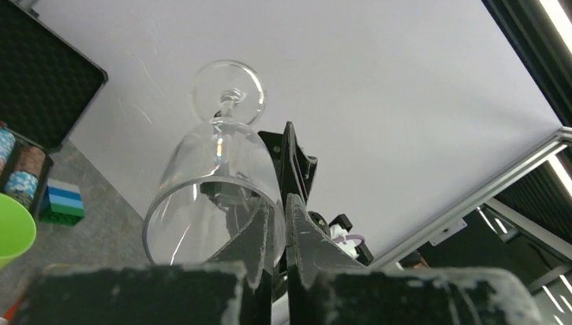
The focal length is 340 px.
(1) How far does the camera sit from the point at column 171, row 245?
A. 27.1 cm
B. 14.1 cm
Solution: B. 14.1 cm
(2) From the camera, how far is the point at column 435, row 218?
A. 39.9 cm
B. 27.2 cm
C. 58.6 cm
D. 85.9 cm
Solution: D. 85.9 cm
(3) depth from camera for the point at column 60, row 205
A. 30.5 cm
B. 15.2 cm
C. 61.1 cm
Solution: C. 61.1 cm
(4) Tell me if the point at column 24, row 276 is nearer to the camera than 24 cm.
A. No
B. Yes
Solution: A. No
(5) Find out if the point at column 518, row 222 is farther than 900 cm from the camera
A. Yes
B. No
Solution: B. No
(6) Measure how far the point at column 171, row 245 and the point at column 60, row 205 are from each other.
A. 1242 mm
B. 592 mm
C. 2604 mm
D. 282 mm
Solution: B. 592 mm
